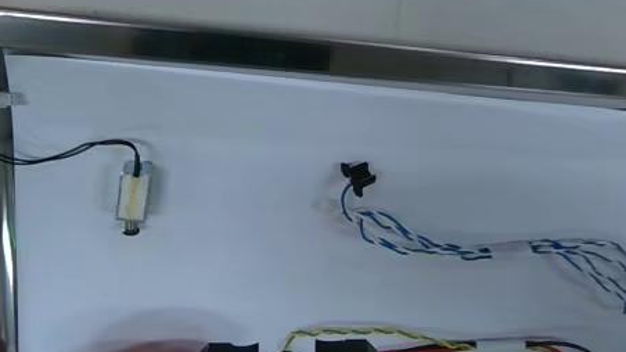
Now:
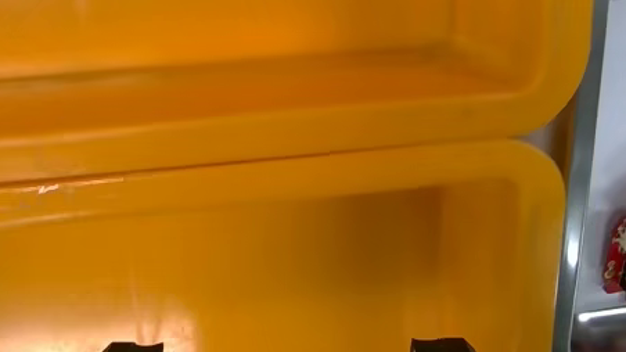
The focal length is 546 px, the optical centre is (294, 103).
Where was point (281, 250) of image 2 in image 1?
out of view
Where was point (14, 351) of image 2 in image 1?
out of view
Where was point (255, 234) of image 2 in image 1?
out of view
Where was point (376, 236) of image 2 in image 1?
out of view
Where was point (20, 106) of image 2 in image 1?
out of view
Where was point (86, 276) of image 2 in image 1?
out of view
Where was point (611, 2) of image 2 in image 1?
[23, 171]
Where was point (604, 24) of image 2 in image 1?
[10, 195]
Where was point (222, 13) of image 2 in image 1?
out of view
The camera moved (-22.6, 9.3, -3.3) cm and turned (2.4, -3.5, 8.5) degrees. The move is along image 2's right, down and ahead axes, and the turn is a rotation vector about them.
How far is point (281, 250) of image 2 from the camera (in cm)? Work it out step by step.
In image 1: out of view, so can't triangulate
Depth ≈ 25.6 cm
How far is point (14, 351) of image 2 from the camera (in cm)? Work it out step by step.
In image 1: out of view, so can't triangulate
Depth ≈ 25.4 cm
